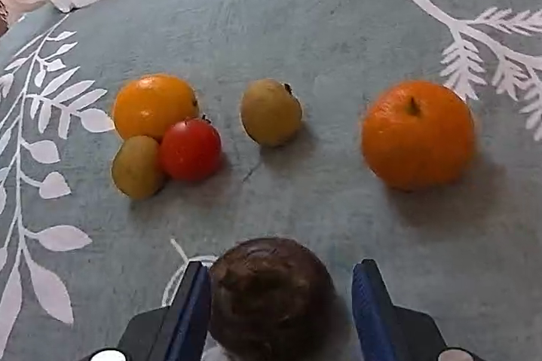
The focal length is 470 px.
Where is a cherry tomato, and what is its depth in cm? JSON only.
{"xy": [191, 149], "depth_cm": 19.3}
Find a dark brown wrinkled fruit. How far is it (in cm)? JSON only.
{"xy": [271, 289], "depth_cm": 12.3}
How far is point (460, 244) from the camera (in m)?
0.141
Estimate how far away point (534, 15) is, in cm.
19.4
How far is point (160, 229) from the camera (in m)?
0.193
